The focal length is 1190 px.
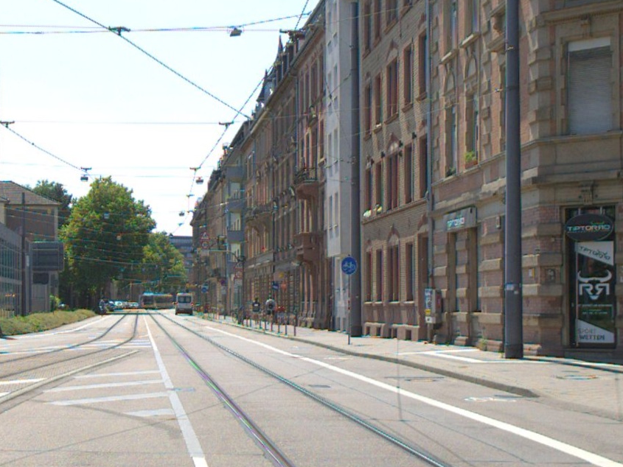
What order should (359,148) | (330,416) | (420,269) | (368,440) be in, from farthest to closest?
(359,148) > (420,269) > (330,416) > (368,440)

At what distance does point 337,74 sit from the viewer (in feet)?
176

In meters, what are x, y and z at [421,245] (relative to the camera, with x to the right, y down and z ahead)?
(3.72, 0.41, 41.22)

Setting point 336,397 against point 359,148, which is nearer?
point 336,397

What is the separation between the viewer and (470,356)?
28925 mm

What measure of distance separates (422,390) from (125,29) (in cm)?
787

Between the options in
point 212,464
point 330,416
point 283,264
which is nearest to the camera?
point 212,464

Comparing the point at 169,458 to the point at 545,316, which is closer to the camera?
the point at 169,458

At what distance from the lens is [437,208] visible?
38.1 metres

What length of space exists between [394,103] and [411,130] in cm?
338

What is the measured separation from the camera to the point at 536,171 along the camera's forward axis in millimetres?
28884

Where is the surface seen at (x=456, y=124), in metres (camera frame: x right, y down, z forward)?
(4.28, -3.11, 36.40)

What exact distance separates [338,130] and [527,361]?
91.6 ft

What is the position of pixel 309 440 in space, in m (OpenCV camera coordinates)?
(-0.02, 2.19, 13.23)

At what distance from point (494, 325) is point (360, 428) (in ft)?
59.8

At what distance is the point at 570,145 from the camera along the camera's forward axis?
28.3 m

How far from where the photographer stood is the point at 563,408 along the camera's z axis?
1760 centimetres

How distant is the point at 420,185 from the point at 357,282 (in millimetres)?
8490

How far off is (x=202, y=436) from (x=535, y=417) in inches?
196

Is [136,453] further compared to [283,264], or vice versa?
[283,264]

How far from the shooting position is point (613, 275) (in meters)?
28.0

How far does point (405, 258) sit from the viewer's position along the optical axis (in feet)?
141

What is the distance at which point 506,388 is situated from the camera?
21.7 m
